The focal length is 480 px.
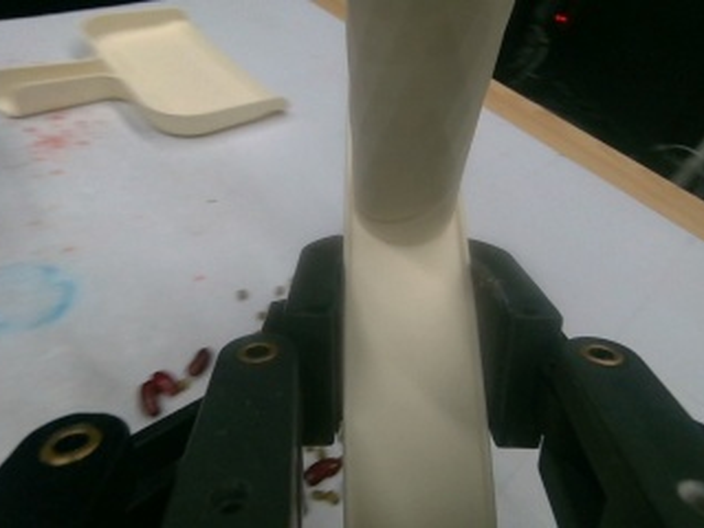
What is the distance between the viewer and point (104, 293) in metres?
0.245

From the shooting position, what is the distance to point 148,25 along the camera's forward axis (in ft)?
1.414

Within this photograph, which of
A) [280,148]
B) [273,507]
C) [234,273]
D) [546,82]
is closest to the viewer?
[273,507]

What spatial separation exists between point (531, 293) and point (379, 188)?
3.5 cm

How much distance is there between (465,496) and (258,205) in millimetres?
254

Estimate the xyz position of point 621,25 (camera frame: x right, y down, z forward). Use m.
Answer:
(0.854, -0.757, 1.485)

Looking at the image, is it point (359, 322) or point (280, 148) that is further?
point (280, 148)

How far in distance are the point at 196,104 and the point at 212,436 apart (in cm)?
35.8

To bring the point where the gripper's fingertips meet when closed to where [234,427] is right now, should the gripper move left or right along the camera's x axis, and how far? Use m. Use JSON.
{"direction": "left", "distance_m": 0.025}

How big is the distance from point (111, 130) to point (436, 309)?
0.319 metres

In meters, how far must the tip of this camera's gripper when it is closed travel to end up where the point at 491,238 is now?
0.223

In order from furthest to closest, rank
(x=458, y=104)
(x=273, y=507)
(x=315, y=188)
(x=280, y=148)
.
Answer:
1. (x=280, y=148)
2. (x=315, y=188)
3. (x=458, y=104)
4. (x=273, y=507)

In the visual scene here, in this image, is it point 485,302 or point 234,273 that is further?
point 234,273

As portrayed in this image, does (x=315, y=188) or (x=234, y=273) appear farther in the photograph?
(x=315, y=188)

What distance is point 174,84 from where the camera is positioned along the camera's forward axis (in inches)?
15.06

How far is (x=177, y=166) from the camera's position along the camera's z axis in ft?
1.047

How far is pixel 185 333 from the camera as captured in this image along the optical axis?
0.776ft

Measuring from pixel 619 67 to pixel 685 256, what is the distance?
1496 millimetres

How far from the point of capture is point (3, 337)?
8.71 inches

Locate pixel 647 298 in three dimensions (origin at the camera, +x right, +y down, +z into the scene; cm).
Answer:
(19.1, 2.2, 30.4)

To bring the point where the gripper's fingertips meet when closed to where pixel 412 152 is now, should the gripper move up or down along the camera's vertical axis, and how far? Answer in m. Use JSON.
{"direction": "up", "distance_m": 0.027}

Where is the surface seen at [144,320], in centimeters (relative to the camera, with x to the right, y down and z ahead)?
(-10.3, 2.8, 23.8)

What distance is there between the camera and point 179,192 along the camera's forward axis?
302mm

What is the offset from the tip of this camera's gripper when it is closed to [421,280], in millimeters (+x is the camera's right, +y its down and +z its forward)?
(3, -3, -17)

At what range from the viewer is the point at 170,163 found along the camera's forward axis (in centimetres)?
31.9

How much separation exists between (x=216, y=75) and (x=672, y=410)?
1.355 feet

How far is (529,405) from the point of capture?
79 millimetres
